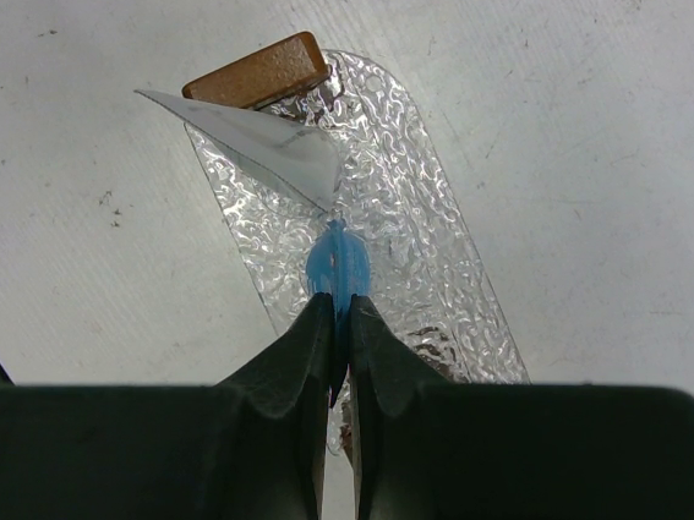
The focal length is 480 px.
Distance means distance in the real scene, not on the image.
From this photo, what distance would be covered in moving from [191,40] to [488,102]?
6.78 inches

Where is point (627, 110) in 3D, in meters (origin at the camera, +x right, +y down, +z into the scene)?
(0.159, -0.085, 0.268)

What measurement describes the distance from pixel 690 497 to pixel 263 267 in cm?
26.8

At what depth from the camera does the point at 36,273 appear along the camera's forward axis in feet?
0.97

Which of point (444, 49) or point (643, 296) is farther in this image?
point (643, 296)

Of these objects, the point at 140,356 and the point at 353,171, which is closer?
the point at 353,171

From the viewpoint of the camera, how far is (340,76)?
0.879ft

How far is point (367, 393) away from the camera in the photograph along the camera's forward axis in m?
0.08

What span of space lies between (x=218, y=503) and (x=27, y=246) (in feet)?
1.04

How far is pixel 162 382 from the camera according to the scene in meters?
0.30

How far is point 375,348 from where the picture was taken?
0.324 ft

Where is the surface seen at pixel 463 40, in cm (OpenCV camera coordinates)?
(6.5, -12.2, 26.4)

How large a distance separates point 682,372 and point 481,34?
9.30 inches

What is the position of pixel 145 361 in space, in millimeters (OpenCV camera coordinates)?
(-126, 63, 302)

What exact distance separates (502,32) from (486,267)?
0.13 meters

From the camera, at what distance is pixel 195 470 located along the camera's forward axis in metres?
0.03

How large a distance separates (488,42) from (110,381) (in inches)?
12.01

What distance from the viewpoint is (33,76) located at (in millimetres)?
274

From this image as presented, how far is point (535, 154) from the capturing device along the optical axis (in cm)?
27.4

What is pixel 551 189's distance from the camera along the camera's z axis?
0.908 feet
